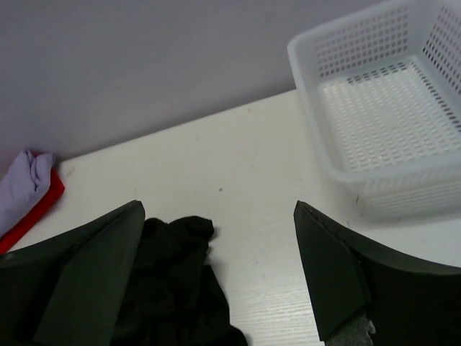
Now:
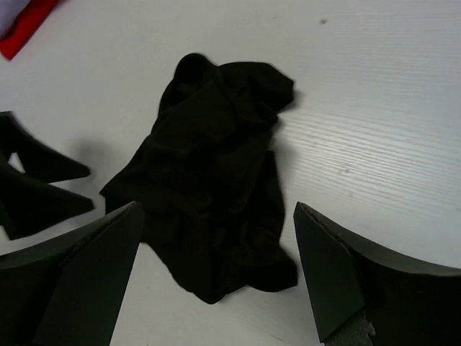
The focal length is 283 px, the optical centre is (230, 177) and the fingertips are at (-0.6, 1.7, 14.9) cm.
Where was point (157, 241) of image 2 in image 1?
out of view
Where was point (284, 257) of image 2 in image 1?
[235, 329]
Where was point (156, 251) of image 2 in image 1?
out of view
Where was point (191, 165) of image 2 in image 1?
[156, 275]
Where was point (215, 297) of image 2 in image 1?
out of view
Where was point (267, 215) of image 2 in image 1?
[215, 308]
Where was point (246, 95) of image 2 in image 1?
[185, 232]
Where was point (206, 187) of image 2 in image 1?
[168, 289]
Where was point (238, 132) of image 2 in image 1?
[182, 251]
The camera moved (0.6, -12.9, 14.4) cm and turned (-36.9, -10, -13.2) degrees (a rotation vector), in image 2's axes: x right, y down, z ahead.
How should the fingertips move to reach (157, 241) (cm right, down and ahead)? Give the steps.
In image 1: out of view, so can't triangulate
Estimated depth ≈ 33.4 cm
Right of the camera = (x - centre x) * depth / focal length = (157 - 230) * 33.4 / 283 = -8.6 cm
Down from the camera = (y - centre y) * depth / focal length = (241 - 177) * 33.4 / 283 = 7.6 cm
Offset = (right, down, depth) - fingertips = (-8.6, 7.6, 33.4) - (-0.6, 1.7, 14.9) = (-8.0, 5.9, 18.5) cm
Between the fingers? no
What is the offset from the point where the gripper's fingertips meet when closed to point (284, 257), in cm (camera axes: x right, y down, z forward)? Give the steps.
In image 1: (235, 329)
Lens distortion: small
Without the rotation = (235, 329) rotated by (36.9, 10, 13.2) degrees = (272, 139)
Parallax in y = 139 - 257 = -118 px
Pixels from centre = 139 - 177 = -38 px
Depth = (focal length * move down - pixels from centre * move ahead) / parallax = (283 * (-12.9) - (-38) * 14.4) / (-118) = (-3650.7 - (-547.2)) / (-118) = -3103.5 / (-118) = 26.3 cm
Right of the camera = (x - centre x) * depth / focal length = (284 - 230) * 26.3 / 283 = 5.0 cm
Down from the camera = (y - centre y) * depth / focal length = (257 - 177) * 26.3 / 283 = 7.4 cm
Offset = (right, down, depth) - fingertips = (5.0, 7.4, 26.3) - (-0.6, 1.7, 14.9) = (5.6, 5.7, 11.4) cm
Between the fingers? no
